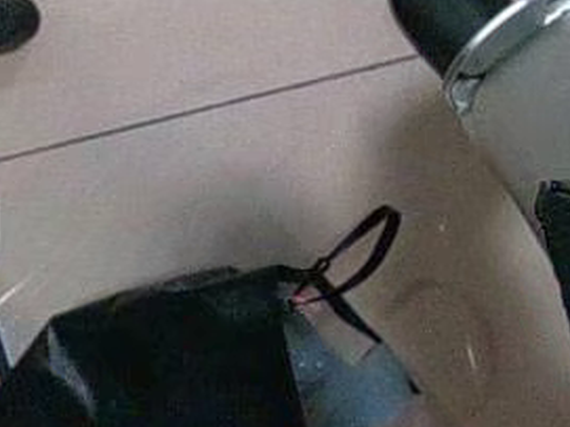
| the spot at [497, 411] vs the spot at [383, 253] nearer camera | spot at [383, 253] |
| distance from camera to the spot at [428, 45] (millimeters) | 621 |
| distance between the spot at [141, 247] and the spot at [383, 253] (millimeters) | 222 |
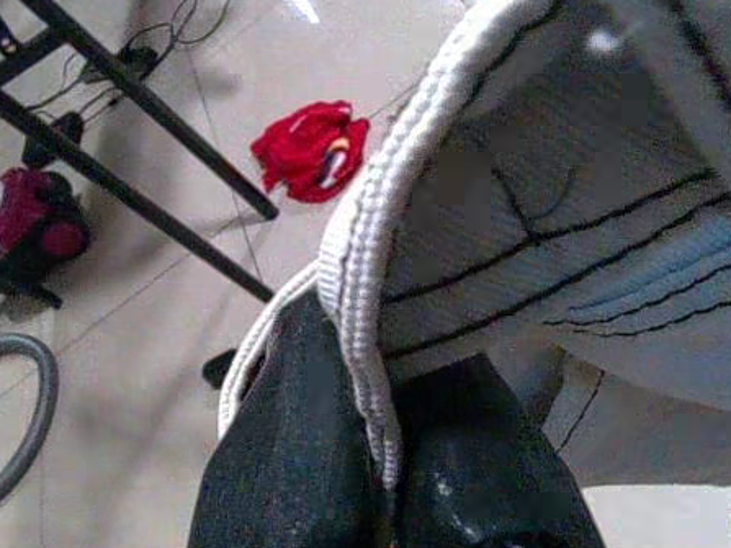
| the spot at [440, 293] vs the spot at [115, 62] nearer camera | spot at [440, 293] |
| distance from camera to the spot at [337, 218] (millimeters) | 63 |
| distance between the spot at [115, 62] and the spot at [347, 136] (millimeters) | 395 |
